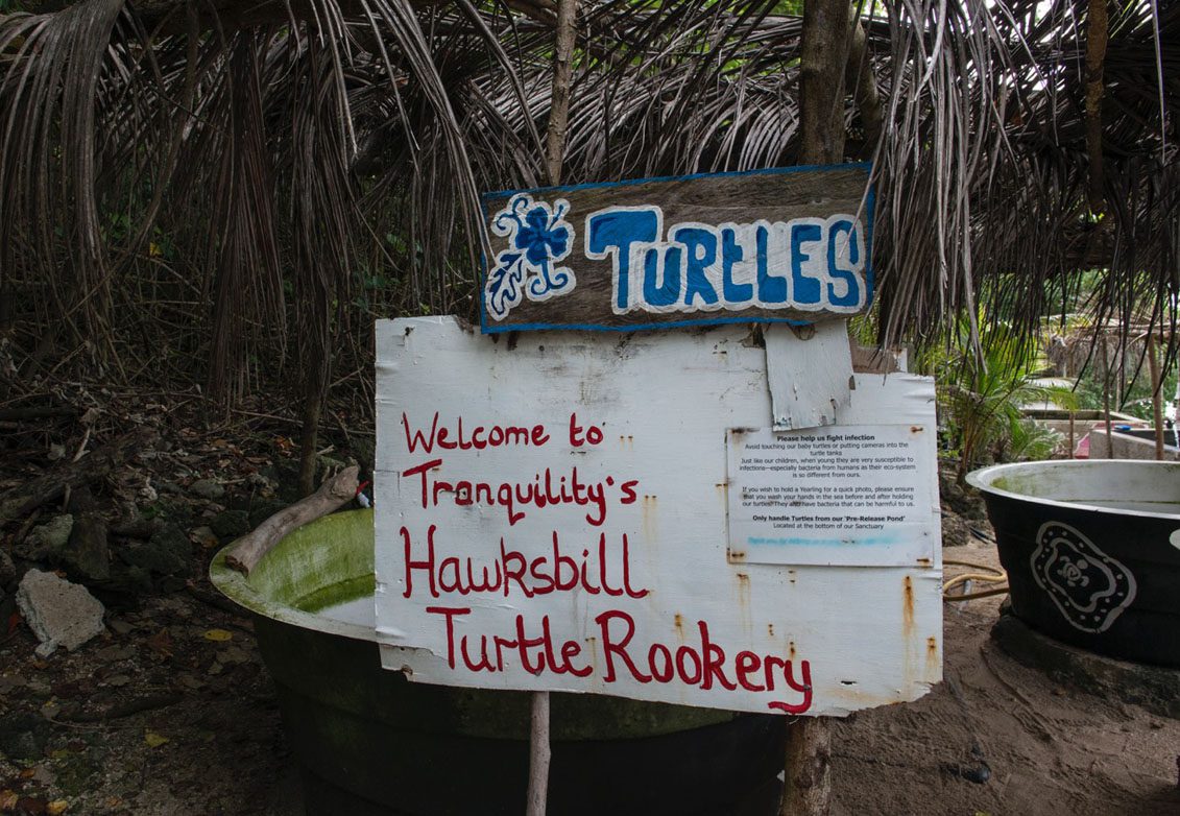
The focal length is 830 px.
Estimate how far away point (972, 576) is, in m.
4.070
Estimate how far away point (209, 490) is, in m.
3.898
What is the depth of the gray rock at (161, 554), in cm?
330.9
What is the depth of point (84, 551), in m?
3.080
